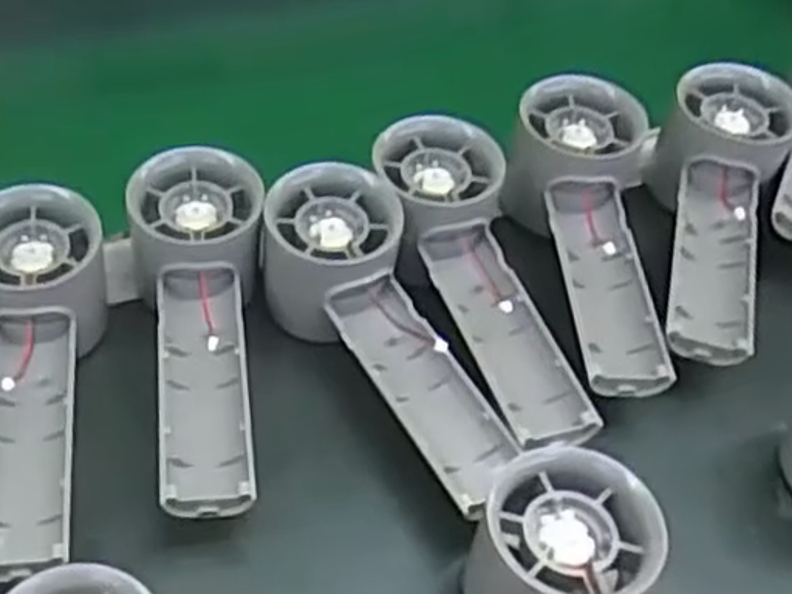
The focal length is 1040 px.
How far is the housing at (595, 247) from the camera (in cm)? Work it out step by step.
Opposite edges: (568, 73), (597, 395)
True size: about 14.1 cm
Size in pixels = sqrt((597 - 568)^2 + (395 - 73)^2) = 323 px
Depth = focal length * true size / size in pixels = 1040 * 14.1 / 323 = 45.4 cm
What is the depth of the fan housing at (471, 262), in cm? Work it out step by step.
Opposite edges: (415, 116), (538, 446)
True size: about 14.8 cm
Size in pixels = sqrt((538 - 415)^2 + (446 - 116)^2) = 352 px
Depth = focal length * true size / size in pixels = 1040 * 14.8 / 352 = 43.7 cm
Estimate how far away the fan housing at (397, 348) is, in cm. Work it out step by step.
Opposite edges: (298, 166), (469, 519)
True size: about 16.0 cm
Size in pixels = sqrt((469 - 298)^2 + (519 - 166)^2) = 392 px
Depth = focal length * true size / size in pixels = 1040 * 16.0 / 392 = 42.4 cm
